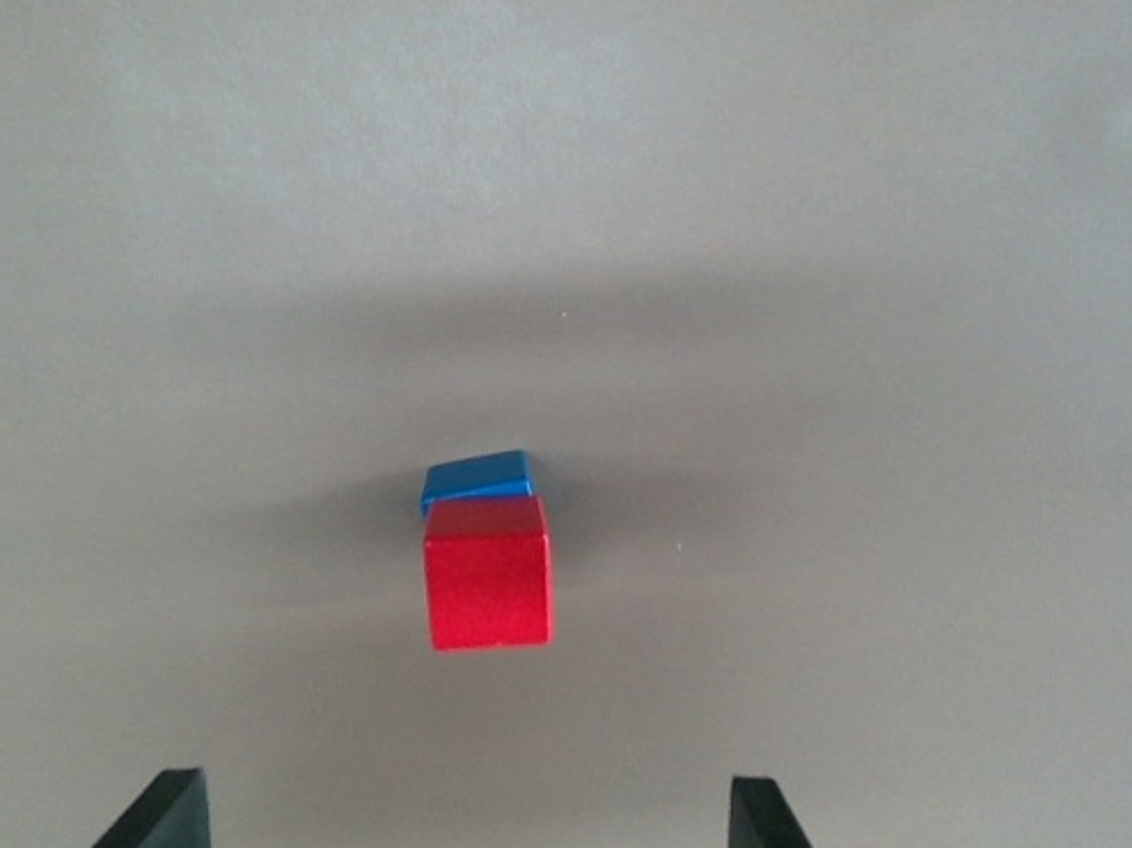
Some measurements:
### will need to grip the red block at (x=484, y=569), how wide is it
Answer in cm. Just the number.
4.8

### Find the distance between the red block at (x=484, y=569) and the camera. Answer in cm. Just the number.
35.1

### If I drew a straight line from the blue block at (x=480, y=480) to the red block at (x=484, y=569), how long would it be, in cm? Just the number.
6.4

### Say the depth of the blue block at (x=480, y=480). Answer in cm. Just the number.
40.4

